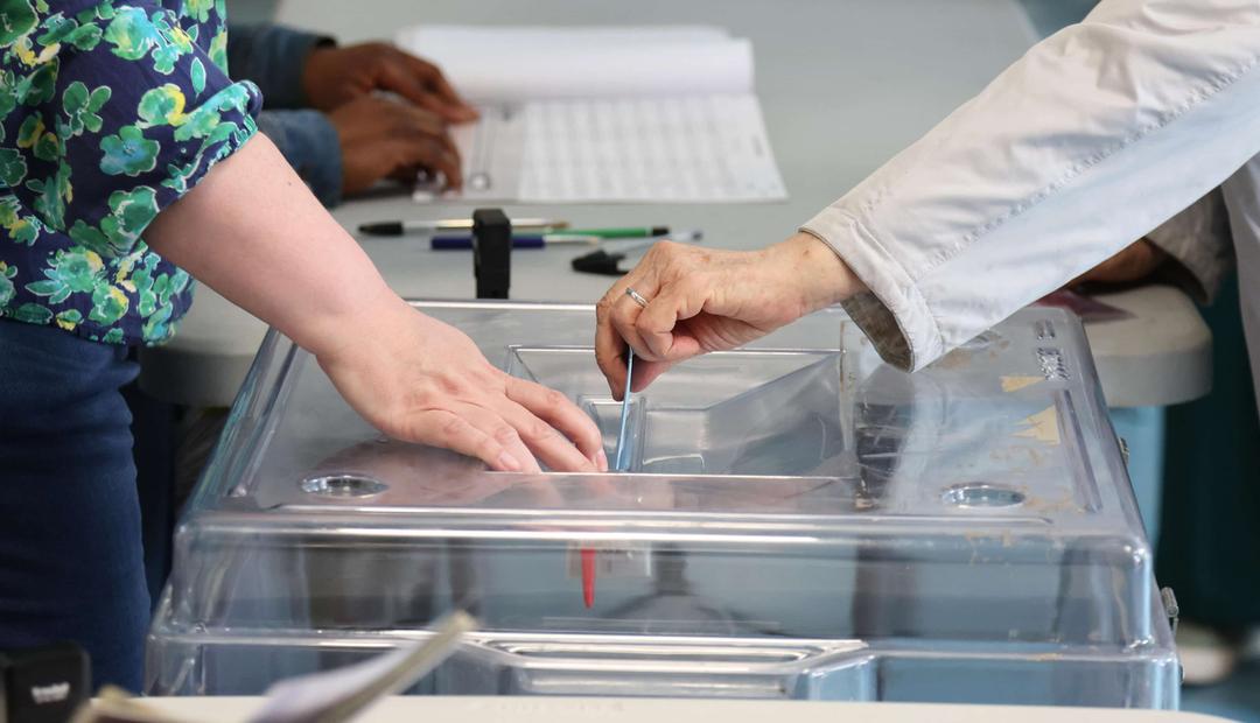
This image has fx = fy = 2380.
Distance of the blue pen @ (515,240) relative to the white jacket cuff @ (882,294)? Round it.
2 ft.

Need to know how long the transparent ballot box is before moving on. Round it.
2 ft.

